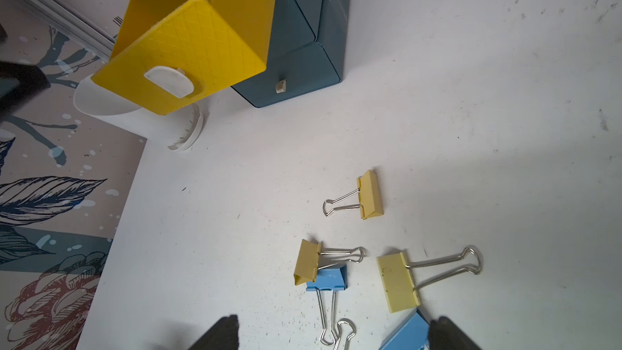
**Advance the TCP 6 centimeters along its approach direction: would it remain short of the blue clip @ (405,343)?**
Yes

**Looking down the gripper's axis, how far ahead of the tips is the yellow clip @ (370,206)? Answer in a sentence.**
The remaining forward travel before the fingers are even with the yellow clip @ (370,206) is 18.0 centimeters.

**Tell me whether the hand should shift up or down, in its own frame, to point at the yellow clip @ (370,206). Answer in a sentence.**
For pointing at the yellow clip @ (370,206), the required vertical shift in the tool frame is down.

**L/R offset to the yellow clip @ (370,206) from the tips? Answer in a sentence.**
The horizontal offset in the image from the tool tip to the yellow clip @ (370,206) is 4.5 centimeters right.

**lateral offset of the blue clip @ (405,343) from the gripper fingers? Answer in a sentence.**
The lateral shift required before the jaws line up with the blue clip @ (405,343) is 6.8 centimeters right.

